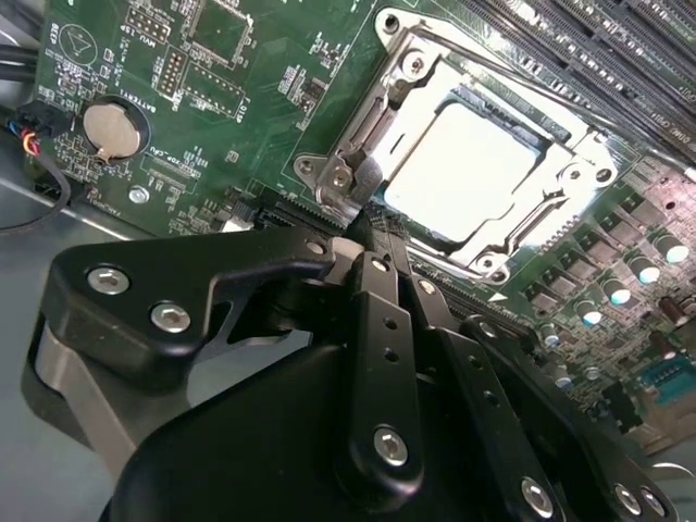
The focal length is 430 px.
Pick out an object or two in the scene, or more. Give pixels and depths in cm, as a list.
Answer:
- cpu cover (375, 121): 14.5 cm
- round coin battery (114, 131): 15.1 cm

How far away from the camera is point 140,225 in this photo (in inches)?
7.14

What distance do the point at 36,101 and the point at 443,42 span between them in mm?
142

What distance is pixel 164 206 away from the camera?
6.89 inches

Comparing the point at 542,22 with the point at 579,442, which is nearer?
the point at 579,442

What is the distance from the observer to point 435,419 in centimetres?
8.1

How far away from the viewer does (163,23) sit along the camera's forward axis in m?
0.14

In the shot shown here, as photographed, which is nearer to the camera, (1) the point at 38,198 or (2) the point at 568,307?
(1) the point at 38,198

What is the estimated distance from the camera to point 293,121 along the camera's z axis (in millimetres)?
152

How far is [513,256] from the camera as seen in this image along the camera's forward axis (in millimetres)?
179

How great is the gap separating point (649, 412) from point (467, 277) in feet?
0.40

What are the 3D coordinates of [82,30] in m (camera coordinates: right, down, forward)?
(-0.086, -0.074, 0.139)

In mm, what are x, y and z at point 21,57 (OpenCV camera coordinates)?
(-118, -73, 155)

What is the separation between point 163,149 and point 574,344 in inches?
7.94

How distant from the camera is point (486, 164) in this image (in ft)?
0.49

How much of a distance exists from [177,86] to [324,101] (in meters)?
0.05

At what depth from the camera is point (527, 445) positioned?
7.5cm

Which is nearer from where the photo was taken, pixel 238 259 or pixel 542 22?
pixel 238 259
